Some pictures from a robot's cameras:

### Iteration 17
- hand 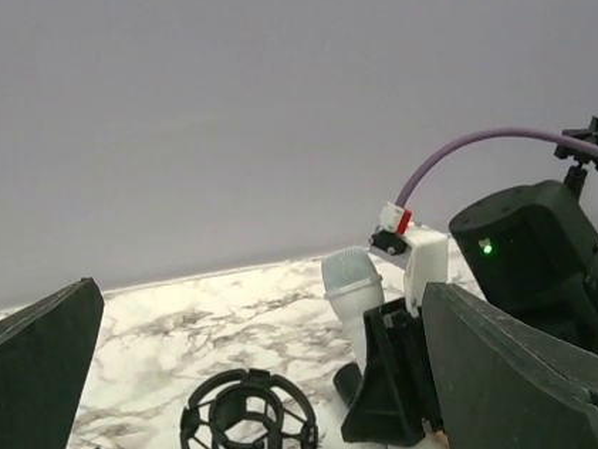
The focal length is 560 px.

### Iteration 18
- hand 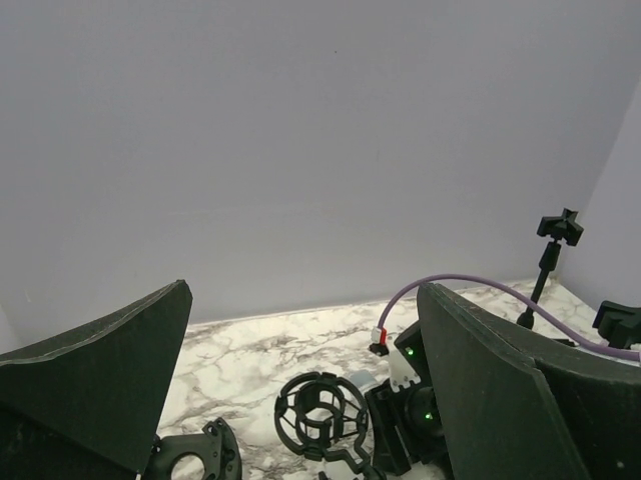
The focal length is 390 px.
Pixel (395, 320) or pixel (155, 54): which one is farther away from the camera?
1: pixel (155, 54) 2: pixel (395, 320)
2
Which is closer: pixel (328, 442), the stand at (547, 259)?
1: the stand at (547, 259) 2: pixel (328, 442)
2
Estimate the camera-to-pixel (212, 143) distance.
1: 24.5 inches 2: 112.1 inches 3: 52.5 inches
1
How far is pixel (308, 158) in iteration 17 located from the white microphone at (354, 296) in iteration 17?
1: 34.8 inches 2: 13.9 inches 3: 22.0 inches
2
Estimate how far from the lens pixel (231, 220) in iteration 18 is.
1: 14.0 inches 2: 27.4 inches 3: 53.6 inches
2
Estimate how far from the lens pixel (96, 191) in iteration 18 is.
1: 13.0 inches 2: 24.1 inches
2
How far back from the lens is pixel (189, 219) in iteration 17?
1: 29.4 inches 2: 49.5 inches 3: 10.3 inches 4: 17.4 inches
1
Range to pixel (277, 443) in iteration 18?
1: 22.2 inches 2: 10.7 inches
1
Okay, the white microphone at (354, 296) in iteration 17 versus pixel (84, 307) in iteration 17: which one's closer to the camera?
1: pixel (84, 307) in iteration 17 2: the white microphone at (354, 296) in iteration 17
1
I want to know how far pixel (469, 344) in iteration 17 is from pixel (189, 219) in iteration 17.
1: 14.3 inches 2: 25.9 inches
2
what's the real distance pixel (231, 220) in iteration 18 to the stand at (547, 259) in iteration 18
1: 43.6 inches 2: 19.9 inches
2
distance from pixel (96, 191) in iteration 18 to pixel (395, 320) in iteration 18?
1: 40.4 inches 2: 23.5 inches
2
